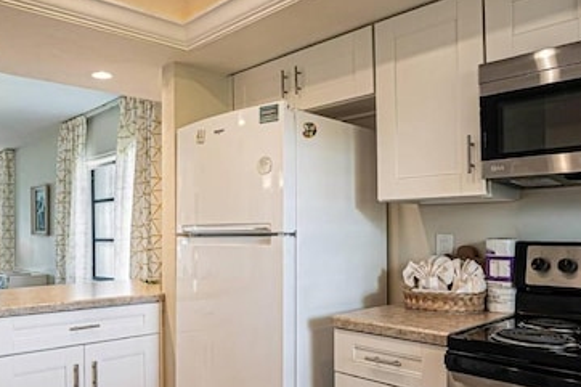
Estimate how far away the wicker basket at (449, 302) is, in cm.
204.9
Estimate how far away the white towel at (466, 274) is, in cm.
205.9
